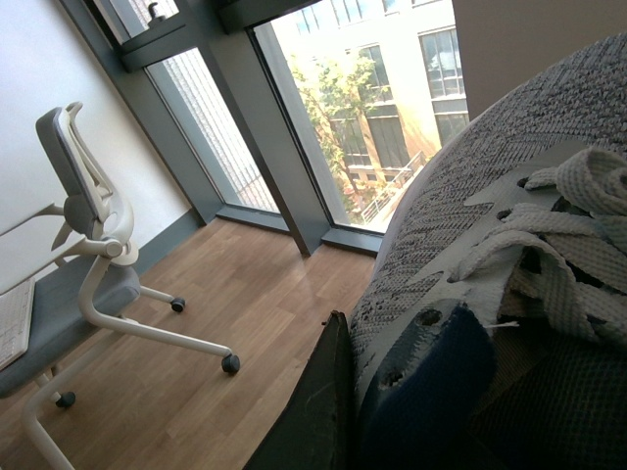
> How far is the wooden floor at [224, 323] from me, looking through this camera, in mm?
1315 mm
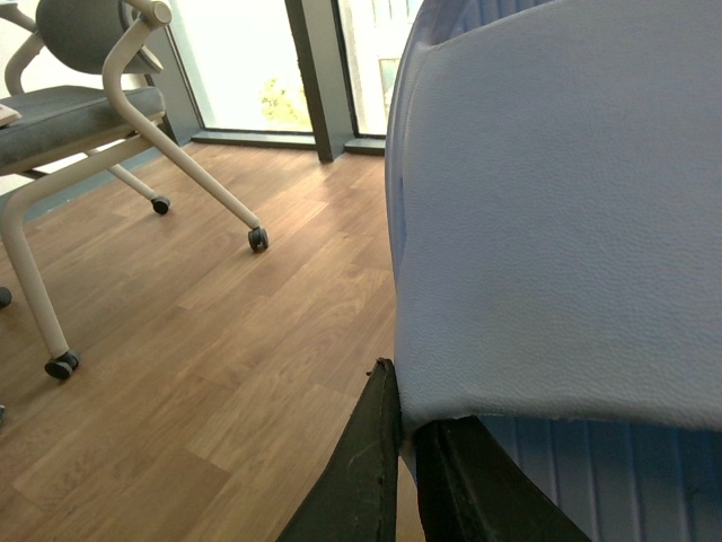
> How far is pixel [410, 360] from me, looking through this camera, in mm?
80 mm
